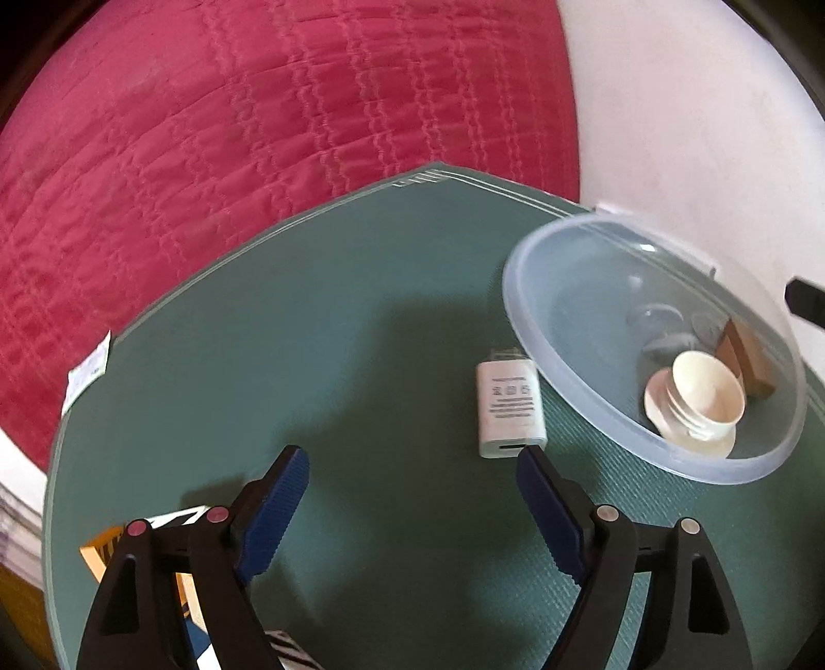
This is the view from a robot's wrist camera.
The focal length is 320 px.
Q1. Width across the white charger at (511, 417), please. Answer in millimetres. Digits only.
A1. 29

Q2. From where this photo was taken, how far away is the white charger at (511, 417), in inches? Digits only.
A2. 5.2

